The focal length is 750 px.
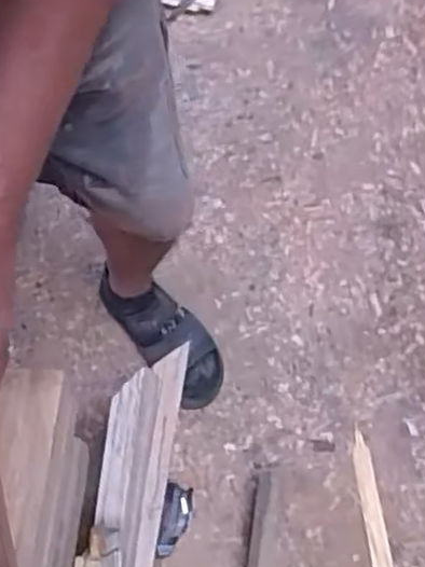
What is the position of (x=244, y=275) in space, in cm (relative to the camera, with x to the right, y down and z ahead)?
(4.9, -1.0, 121.3)

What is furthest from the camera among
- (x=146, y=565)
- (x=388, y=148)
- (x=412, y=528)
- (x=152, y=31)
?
(x=388, y=148)

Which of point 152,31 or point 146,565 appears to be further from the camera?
point 146,565

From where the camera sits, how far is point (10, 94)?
0.418 m

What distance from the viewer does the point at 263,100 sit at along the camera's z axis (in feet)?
4.439

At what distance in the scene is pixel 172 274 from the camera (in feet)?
3.921

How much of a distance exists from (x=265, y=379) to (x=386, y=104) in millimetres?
548

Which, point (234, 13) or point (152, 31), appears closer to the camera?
point (152, 31)

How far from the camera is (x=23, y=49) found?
0.411 m

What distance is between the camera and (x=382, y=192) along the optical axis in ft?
4.206

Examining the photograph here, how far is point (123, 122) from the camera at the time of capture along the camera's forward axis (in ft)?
2.020

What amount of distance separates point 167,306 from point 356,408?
1.061 feet

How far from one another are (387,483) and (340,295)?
30.2cm

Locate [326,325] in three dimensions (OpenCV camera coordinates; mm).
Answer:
(177, 68, 1192)

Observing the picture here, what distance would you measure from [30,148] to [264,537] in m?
0.691

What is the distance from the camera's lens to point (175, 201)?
0.712 m

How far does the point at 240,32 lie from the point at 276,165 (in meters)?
0.273

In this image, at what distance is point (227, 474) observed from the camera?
1085mm

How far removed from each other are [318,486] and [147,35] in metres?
0.730

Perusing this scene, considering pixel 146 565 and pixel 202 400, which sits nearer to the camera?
pixel 146 565

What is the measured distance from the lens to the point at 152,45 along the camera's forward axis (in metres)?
0.576

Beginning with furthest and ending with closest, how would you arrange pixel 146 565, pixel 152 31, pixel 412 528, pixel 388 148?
pixel 388 148 → pixel 412 528 → pixel 146 565 → pixel 152 31

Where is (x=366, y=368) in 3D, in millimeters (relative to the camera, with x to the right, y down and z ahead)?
(234, 133, 1165)
